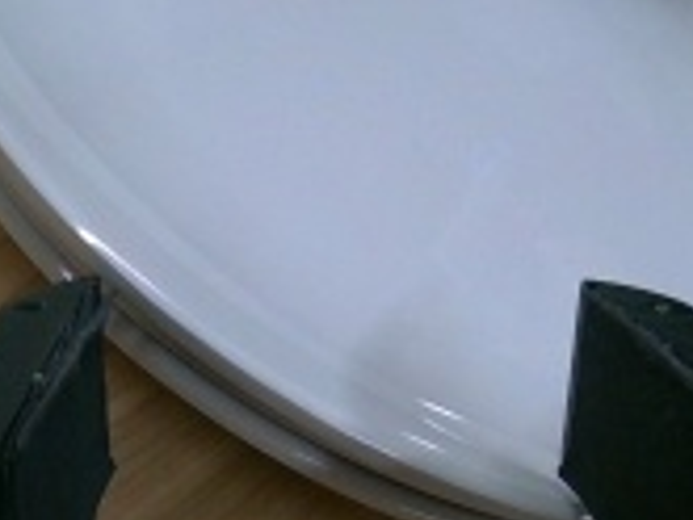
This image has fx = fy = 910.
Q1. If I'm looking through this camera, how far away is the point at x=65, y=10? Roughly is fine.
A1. I'd estimate 5 in.

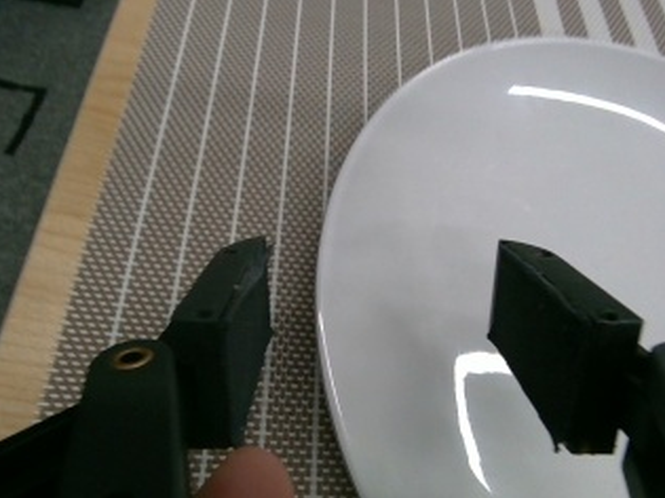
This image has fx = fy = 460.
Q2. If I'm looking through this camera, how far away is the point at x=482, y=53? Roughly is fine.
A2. I'd estimate 6 in.

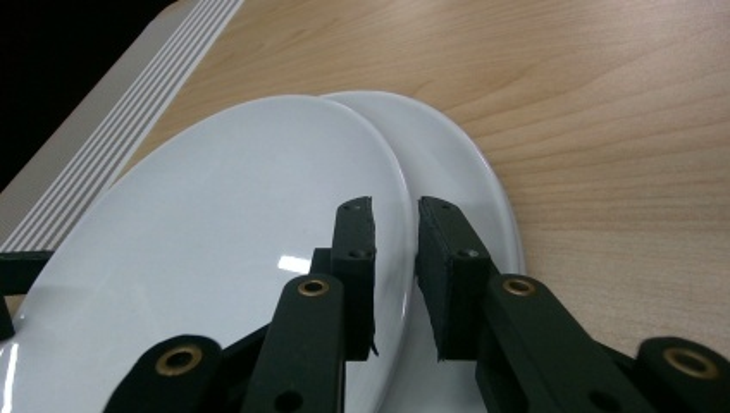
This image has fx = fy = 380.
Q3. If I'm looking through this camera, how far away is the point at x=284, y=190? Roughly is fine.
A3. I'd estimate 7 in.

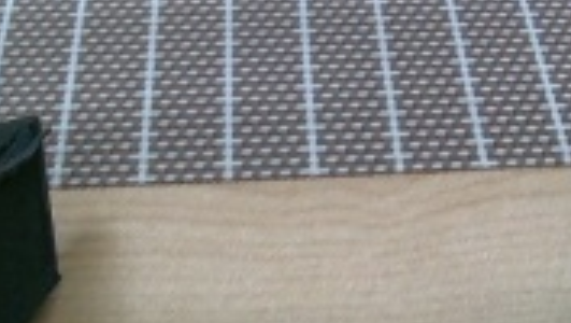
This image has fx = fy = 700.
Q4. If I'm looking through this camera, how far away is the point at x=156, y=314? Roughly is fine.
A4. I'd estimate 4 in.

